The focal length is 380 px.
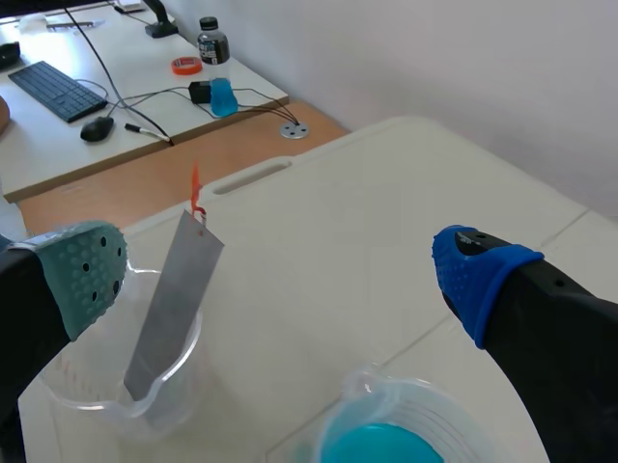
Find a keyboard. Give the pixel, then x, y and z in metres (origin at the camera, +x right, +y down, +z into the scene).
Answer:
(58, 89), at (-0.715, -0.391, 1.038)

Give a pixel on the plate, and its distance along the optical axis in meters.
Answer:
(175, 300), 0.240 meters

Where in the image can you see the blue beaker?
(386, 445)

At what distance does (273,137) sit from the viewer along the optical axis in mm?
903

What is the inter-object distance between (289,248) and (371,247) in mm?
82

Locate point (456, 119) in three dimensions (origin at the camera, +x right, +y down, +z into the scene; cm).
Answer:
(24.6, -19.2, 65.6)

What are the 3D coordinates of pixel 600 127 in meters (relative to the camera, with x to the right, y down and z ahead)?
(0.370, -0.132, 0.484)

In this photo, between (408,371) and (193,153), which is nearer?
(408,371)

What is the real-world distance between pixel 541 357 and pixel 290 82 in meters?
1.050

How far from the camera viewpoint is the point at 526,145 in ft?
1.884

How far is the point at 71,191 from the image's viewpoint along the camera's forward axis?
0.777m

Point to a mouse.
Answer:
[98,128]

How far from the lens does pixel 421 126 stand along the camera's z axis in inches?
20.68

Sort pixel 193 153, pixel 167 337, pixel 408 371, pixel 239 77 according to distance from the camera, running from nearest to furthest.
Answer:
pixel 167 337 < pixel 408 371 < pixel 193 153 < pixel 239 77

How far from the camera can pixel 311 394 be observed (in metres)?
0.278

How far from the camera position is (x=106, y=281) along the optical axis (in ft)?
0.331

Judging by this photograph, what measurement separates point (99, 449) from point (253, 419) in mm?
105

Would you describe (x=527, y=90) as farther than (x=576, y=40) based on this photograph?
Yes

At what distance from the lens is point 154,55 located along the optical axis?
1.224 metres

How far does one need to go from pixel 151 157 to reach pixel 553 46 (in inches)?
30.74

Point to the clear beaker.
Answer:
[58,387]

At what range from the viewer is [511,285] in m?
0.084
